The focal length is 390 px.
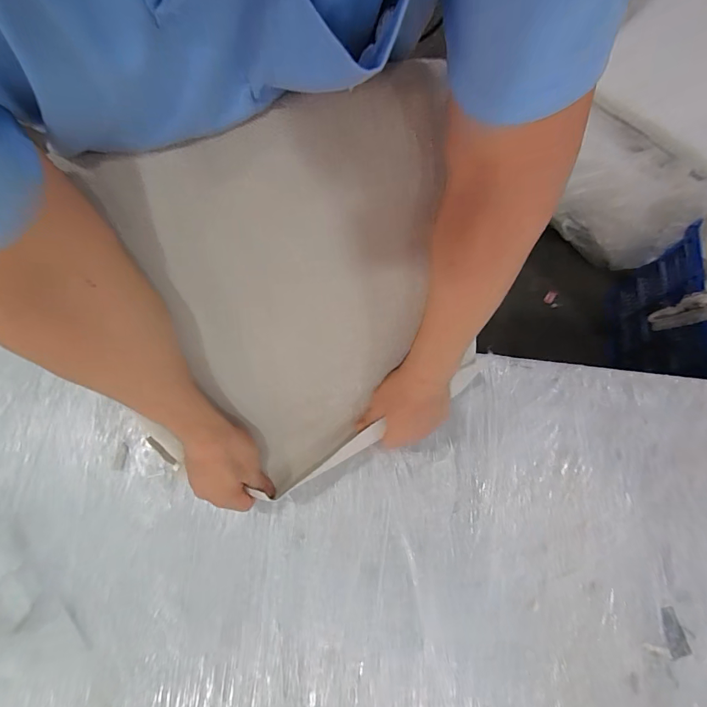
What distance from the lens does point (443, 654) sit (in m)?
0.48

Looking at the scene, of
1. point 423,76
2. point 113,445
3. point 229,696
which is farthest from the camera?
point 113,445

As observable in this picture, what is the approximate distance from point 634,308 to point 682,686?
975 mm

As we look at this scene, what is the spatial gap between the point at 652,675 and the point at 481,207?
580 mm

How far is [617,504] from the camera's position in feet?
1.71

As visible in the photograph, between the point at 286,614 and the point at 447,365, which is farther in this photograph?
the point at 286,614

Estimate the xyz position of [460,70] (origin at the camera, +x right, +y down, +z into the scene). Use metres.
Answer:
(0.064, -0.168, 0.234)

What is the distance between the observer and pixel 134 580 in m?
0.52

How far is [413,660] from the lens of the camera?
47.7 cm

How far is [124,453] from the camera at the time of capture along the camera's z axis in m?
0.57

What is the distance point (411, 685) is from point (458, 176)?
558 mm

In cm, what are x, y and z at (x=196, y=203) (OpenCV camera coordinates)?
(-13.0, -12.4, 32.5)

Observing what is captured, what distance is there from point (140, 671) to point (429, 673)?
35.2 centimetres

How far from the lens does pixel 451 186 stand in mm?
318

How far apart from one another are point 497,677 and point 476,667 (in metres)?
0.03

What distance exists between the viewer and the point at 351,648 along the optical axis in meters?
0.49

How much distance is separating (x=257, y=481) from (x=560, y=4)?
0.50 meters

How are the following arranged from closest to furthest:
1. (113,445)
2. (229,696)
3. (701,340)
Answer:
(229,696)
(113,445)
(701,340)

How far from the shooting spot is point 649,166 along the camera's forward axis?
105.7 centimetres

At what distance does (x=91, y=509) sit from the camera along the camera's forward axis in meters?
0.55

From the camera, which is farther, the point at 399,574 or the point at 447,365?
the point at 399,574

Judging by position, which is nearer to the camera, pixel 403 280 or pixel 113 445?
pixel 403 280

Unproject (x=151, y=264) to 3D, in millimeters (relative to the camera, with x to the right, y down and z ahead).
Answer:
(-176, -77, 344)
